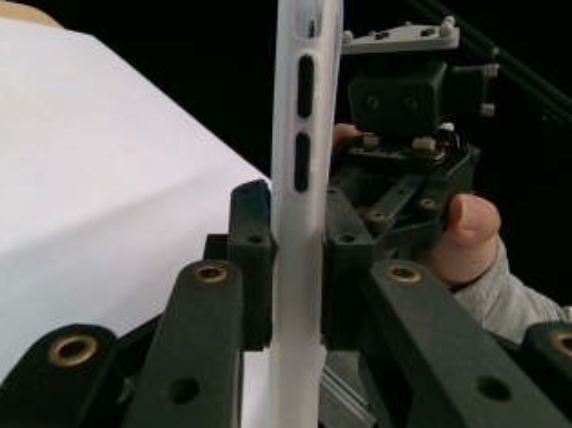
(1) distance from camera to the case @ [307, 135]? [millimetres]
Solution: I'd say 81 millimetres.
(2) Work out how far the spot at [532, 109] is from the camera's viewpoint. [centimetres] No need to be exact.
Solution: It's roughly 96 centimetres from the lens.
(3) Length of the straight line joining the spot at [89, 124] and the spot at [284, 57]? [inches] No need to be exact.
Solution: Somewhere around 15 inches.
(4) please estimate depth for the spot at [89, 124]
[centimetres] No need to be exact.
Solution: 39 centimetres.
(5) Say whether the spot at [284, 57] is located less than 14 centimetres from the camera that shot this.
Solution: Yes
